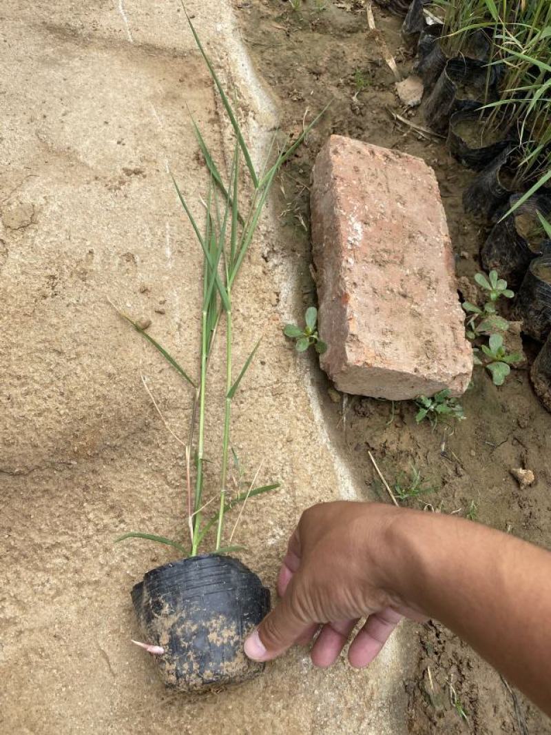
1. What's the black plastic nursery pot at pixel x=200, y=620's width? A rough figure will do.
9 centimeters
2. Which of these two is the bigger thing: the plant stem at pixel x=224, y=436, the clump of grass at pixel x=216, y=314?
the clump of grass
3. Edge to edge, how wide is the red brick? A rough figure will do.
11 centimeters
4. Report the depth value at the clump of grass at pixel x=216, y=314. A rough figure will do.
70 centimeters
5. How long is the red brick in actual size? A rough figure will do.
21 centimeters
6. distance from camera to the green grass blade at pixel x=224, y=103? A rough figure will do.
76 centimeters
